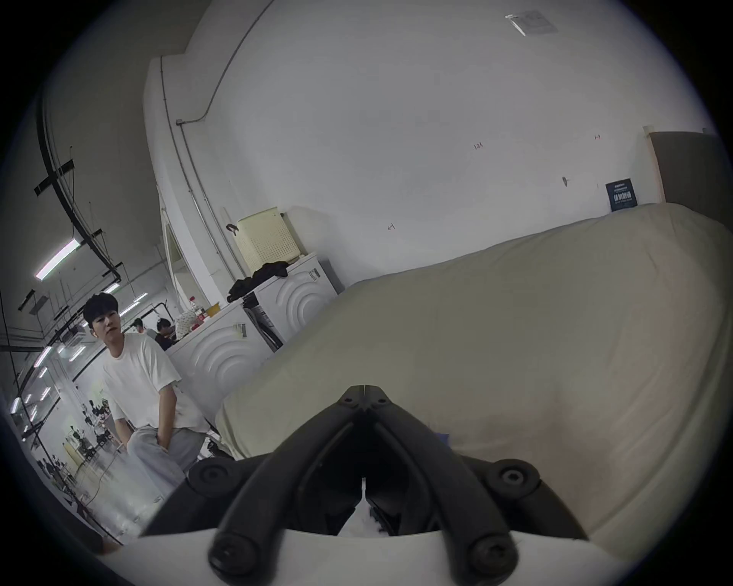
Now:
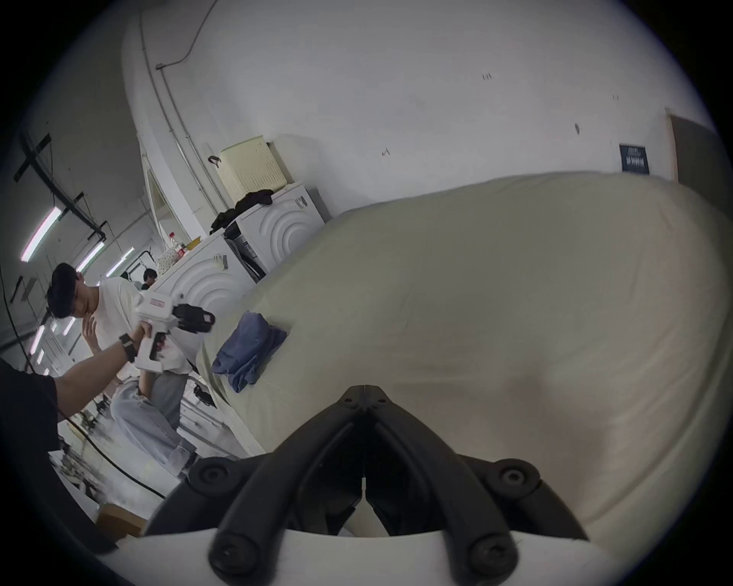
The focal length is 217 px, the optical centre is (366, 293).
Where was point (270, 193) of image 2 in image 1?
[286, 266]
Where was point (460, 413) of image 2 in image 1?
hidden
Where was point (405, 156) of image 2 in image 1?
[409, 230]
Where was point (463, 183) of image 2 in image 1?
[464, 251]
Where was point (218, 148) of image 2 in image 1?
[235, 217]
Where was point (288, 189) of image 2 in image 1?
[302, 261]
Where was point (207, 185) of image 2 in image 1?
[224, 250]
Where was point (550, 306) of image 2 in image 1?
[533, 382]
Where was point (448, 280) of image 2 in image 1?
[448, 362]
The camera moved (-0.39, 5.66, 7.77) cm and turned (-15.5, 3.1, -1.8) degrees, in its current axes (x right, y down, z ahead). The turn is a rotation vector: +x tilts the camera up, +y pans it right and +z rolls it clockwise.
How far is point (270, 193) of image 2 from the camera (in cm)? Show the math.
In image 1: (286, 266)
Lens distortion: too large to triangulate
Depth ≈ 114.4 cm
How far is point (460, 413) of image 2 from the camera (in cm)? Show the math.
In image 1: hidden, so can't triangulate
Depth ≈ 19.6 cm
